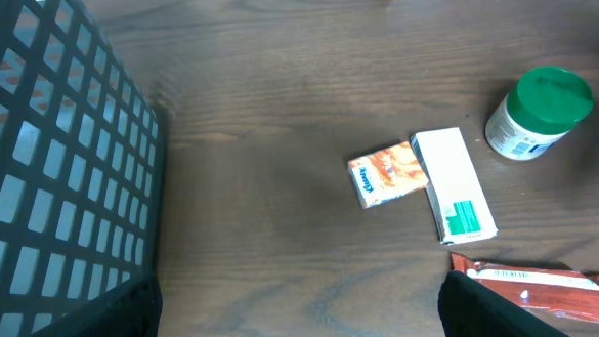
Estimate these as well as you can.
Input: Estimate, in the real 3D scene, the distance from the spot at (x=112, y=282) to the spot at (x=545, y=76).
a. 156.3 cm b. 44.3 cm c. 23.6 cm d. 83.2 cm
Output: b.
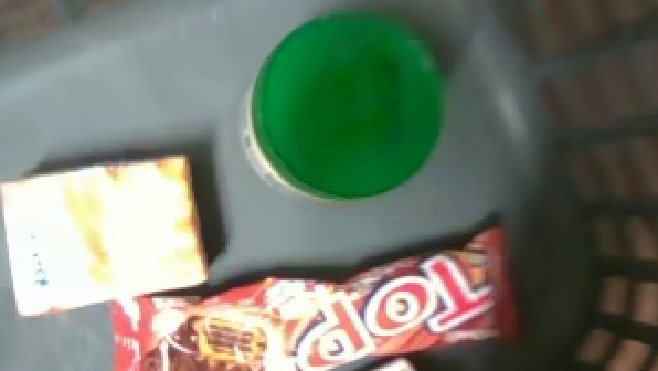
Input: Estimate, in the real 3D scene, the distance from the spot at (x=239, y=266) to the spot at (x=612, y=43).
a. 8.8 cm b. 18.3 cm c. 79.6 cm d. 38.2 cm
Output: b.
